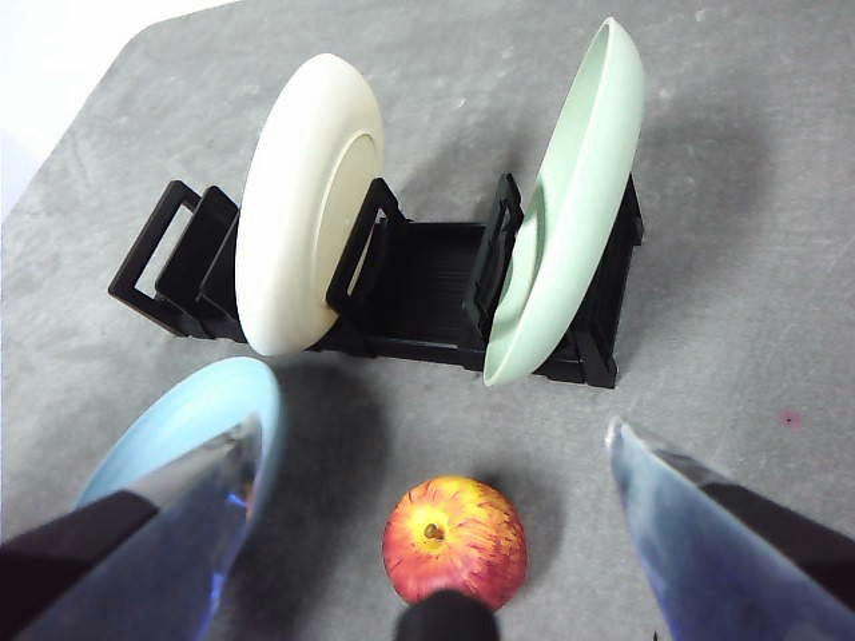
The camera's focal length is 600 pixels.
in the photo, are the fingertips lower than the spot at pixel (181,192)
Yes
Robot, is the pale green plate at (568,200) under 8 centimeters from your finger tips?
No
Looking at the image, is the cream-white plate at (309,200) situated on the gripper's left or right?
Left
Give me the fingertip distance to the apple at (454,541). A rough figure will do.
About 18 centimeters
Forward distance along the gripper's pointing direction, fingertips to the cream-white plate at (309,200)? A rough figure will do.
About 21 centimeters
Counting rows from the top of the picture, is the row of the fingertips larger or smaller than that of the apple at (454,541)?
Smaller
